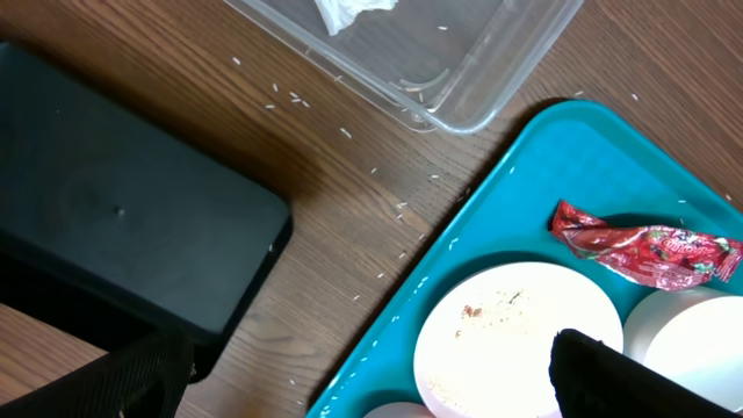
If the white bowl at (483, 348) were knocked straight sideways toward the farther of the photo's left and right edges, which edge would it head for, right or left?
left

Which side of the gripper, from the camera's view, would a correct description put the red foil wrapper on, left or right?
right

After a vertical flip (top swapped with bottom), which half of the image would the red foil wrapper be in, left or right?
right

